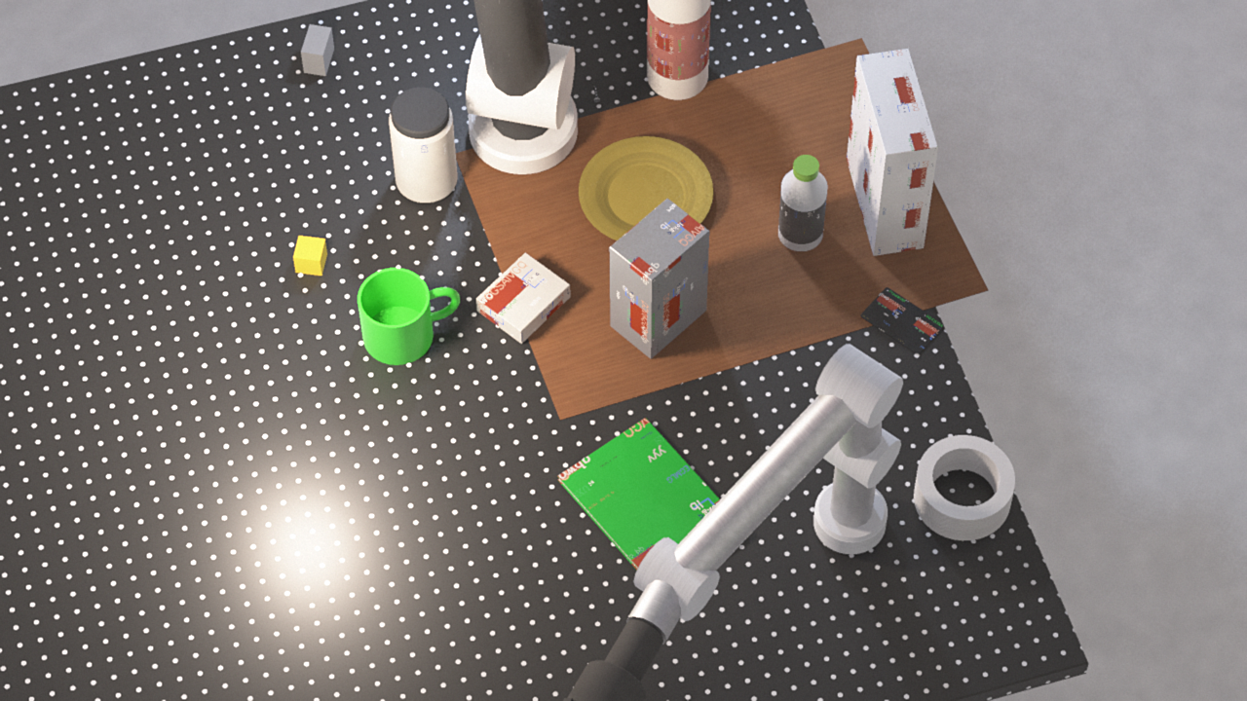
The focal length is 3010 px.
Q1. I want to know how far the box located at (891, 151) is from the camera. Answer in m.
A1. 3.44

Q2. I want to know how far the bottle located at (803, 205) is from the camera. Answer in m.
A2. 3.53

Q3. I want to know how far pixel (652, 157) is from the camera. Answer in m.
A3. 3.68

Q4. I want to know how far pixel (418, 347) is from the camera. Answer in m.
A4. 3.51

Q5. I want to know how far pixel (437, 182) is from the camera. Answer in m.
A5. 3.62

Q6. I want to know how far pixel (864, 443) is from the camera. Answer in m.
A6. 3.21

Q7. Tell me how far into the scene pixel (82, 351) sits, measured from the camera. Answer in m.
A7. 3.54

